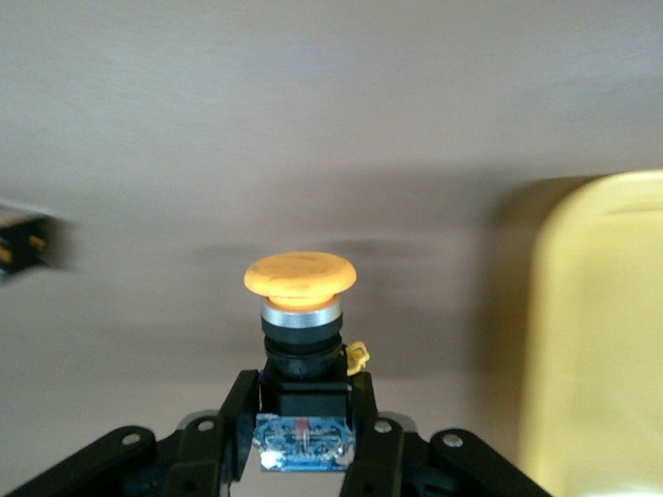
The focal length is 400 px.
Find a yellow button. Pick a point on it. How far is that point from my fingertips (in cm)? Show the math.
Where the fingertips would meet: pixel (307, 396), depth ~ 16.4 cm
Yellow button: pixel (297, 280), depth ~ 13.6 cm
Forward = object depth - fingertip depth = 13.6 - 16.4 = -2.8 cm
Right of the fingertips ~ -0.1 cm
Down from the fingertips ~ -5.0 cm
Total distance = sqrt(forward**2 + right**2 + down**2) = sqrt((-2.8)**2 + (-0.1)**2 + (-5.0)**2) = 5.7 cm
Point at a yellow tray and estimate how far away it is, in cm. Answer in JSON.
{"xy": [591, 439], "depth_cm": 23.8}
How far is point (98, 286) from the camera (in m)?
0.221
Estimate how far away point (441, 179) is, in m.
0.200
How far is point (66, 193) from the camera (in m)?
0.207
